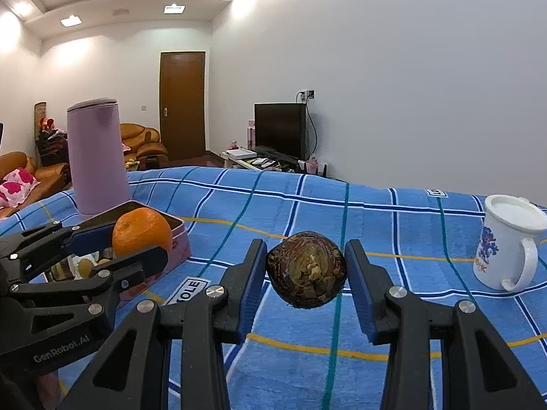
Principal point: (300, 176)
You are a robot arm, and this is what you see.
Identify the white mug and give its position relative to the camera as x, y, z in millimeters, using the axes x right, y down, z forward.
[222, 67, 195]
